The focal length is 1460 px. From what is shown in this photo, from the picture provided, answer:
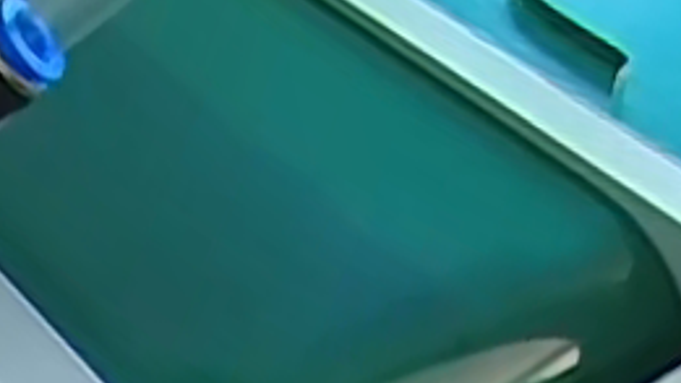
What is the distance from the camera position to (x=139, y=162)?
3.548 ft

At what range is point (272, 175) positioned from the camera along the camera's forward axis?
0.970 metres

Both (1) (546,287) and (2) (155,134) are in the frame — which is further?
(2) (155,134)

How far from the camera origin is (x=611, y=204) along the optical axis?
2.519ft

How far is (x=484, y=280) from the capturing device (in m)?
0.874

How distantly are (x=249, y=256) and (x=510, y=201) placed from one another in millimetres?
278

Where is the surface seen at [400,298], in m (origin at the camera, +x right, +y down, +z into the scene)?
(0.039, 0.069, 0.949)

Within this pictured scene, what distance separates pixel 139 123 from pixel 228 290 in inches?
5.50

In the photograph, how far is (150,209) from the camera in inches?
43.35

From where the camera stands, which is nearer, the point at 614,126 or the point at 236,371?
the point at 614,126

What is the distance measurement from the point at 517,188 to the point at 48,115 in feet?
1.549

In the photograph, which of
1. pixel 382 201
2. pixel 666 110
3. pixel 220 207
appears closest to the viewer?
pixel 666 110

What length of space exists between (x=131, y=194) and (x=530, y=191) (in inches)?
15.80

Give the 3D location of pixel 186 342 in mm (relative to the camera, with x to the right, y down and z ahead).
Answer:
(-122, 120, 1155)

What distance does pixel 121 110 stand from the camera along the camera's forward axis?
1.064 meters

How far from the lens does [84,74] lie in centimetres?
106.5

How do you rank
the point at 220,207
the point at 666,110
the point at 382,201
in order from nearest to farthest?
the point at 666,110, the point at 382,201, the point at 220,207

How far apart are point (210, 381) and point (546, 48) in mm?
446

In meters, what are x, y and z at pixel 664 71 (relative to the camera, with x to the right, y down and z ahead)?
(0.180, -0.067, 0.822)

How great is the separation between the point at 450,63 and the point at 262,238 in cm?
23.7

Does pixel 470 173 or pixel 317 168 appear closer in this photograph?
pixel 470 173

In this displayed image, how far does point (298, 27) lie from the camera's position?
2.926ft

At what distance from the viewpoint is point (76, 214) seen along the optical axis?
119.1cm
